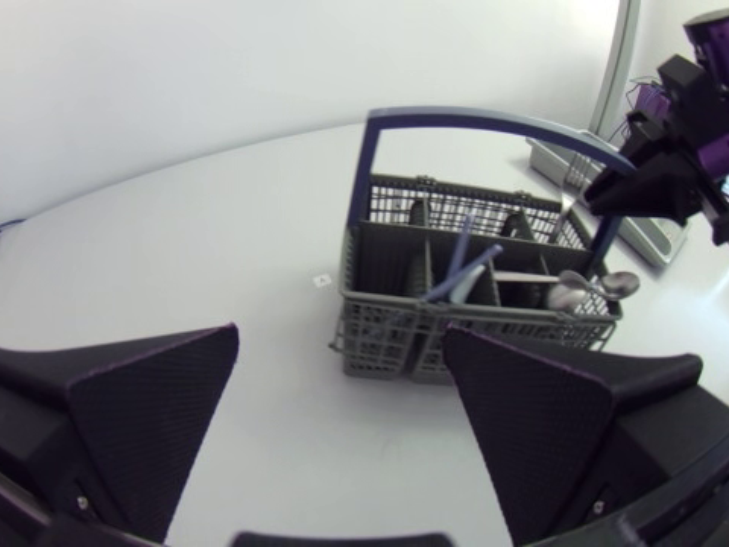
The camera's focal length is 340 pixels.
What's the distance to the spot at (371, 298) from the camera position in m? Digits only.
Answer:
0.227
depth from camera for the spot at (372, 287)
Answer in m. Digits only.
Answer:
0.312
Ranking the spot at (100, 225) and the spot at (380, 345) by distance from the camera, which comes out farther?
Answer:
spot at (100, 225)
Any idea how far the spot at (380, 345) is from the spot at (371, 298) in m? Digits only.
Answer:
0.054
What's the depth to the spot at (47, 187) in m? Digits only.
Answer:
0.422
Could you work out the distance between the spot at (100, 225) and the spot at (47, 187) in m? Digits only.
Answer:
0.196
